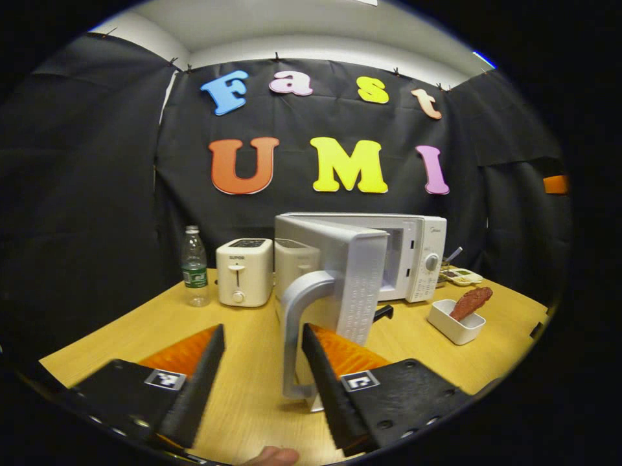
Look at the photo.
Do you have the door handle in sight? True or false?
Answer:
true
